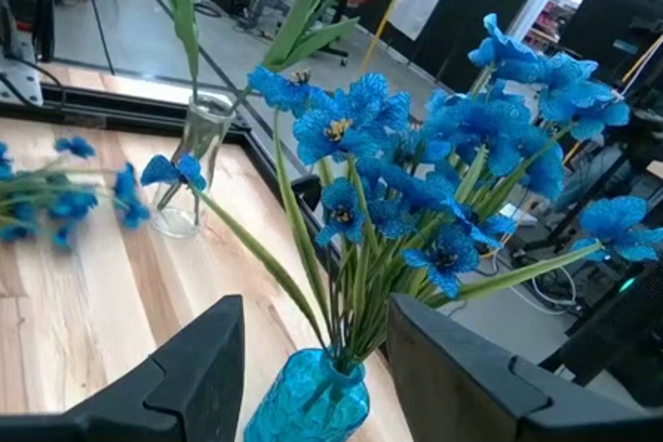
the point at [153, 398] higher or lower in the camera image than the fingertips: lower
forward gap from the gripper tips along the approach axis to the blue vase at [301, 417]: 14.5 centimetres
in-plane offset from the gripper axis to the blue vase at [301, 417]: 0.8 centimetres right, then 15.8 centimetres down
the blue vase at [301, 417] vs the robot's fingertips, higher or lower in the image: lower
